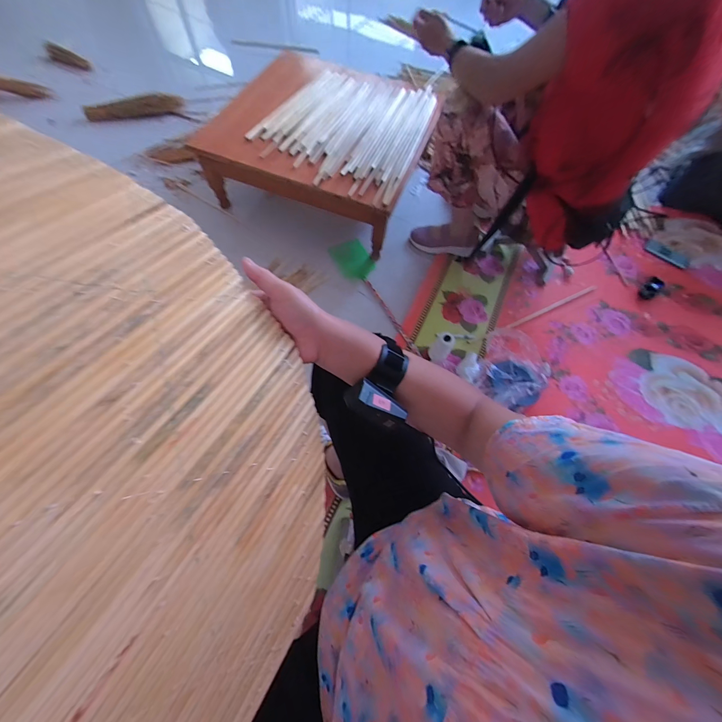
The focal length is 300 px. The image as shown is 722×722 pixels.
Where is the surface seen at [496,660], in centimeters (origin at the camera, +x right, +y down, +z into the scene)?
(8.1, 17.7, 18.0)

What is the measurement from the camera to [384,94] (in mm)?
1081

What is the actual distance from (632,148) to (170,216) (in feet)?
2.983

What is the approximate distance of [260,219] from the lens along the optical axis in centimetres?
112.1

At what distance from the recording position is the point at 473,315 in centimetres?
96.7

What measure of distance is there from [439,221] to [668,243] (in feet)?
2.645

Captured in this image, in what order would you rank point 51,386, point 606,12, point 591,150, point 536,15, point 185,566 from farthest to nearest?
point 536,15 → point 591,150 → point 606,12 → point 185,566 → point 51,386

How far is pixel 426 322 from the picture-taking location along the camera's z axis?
96.7 centimetres

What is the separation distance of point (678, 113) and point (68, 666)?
115.1 centimetres

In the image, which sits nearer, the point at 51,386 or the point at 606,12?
the point at 51,386

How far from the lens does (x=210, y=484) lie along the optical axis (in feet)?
0.833

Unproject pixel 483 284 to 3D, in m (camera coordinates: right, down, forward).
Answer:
(0.413, -0.257, 1.023)

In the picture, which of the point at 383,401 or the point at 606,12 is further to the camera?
the point at 606,12

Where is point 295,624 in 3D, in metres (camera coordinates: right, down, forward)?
(-0.060, 0.239, 0.275)

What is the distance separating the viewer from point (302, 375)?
1.064ft

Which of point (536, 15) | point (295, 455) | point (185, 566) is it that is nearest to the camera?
point (185, 566)

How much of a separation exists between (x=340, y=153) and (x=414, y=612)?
1.101 meters

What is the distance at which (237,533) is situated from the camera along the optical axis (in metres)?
0.262

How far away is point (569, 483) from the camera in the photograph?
0.214m

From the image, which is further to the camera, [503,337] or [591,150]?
[503,337]

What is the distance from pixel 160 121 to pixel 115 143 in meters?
0.220

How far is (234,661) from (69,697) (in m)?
0.102

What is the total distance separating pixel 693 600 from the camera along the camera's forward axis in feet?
0.455
